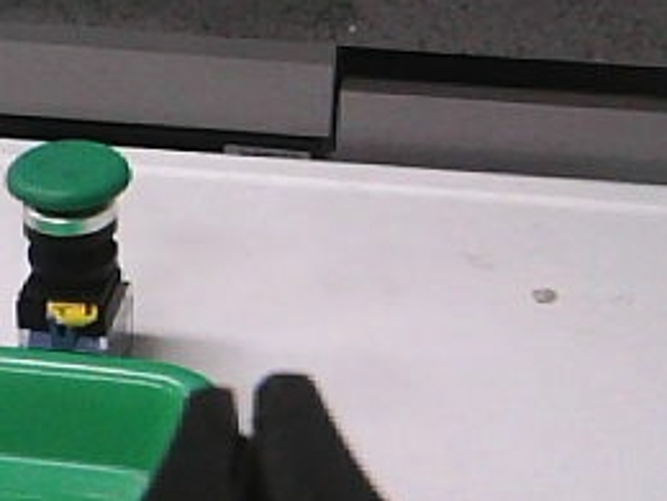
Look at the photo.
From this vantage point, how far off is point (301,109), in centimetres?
56.0 centimetres
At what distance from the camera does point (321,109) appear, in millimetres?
560 millimetres
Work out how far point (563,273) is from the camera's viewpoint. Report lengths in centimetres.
49.3 centimetres
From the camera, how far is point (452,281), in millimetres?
485 millimetres
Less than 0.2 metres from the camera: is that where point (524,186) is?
nope
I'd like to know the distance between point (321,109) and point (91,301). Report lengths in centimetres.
19.8 centimetres
